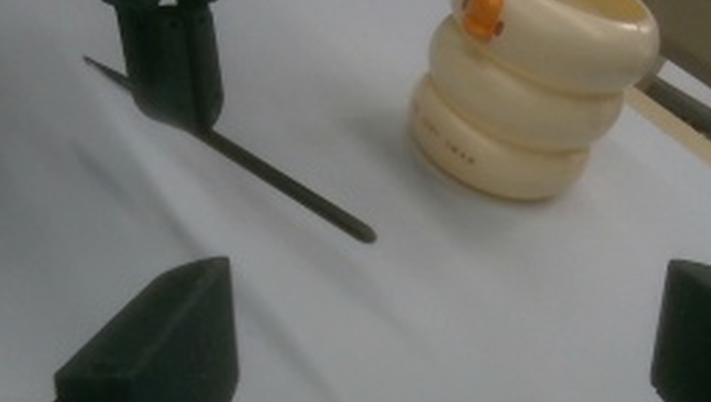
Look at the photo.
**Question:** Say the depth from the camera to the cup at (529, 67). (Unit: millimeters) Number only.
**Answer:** 255

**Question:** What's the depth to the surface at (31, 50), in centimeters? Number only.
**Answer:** 29.6

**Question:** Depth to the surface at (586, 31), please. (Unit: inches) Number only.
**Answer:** 9.6

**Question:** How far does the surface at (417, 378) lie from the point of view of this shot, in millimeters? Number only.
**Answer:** 210

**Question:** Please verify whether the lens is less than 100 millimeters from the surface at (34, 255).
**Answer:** no

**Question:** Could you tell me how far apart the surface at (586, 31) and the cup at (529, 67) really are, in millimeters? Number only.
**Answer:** 26

